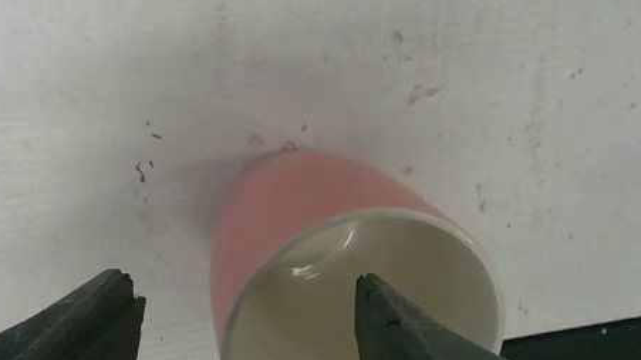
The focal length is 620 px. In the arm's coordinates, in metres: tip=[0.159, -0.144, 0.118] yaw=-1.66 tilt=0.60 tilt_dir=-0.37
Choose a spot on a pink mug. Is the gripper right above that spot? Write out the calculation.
Pink mug: pixel (323, 222)
Where the gripper would land: (235, 262)
Offset right in the picture ≈ 0.022 m
Offset up in the picture ≈ 0.011 m
Picture right, in the arm's axes = (cos(yaw), sin(yaw)) = (cos(-1.66), sin(-1.66)) = (-0.089, -0.996)
Picture up, in the arm's axes = (-sin(yaw), cos(yaw)) = (0.996, -0.089)
Move = offset right × picture right + offset up × picture up = 0.022 × (-0.089, -0.996) + 0.011 × (0.996, -0.089) = (0.009, -0.023) m
Goal = tip + move = (0.159, -0.144) + (0.009, -0.023) = (0.168, -0.167) m
Length of the move = √(0.009² + (-0.023)²) = 0.025 m
Lined up (within 0.02 m)? 0.025 ≥ 0.02, so no
